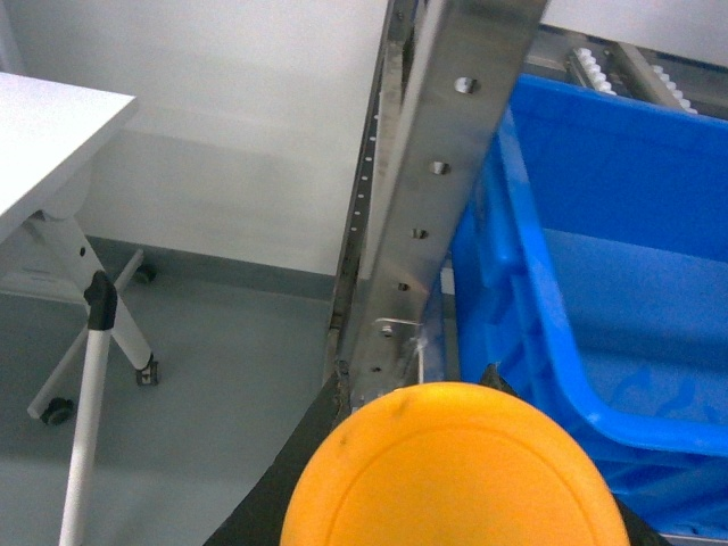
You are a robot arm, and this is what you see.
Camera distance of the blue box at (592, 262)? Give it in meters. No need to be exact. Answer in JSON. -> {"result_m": 0.50}
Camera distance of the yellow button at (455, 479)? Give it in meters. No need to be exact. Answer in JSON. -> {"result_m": 0.06}
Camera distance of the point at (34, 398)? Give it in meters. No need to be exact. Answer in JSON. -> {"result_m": 0.96}
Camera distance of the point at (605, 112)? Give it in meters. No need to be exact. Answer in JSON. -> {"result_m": 0.42}
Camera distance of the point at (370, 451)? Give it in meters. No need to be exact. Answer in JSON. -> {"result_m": 0.06}
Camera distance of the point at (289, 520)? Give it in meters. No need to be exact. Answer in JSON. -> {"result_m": 0.06}
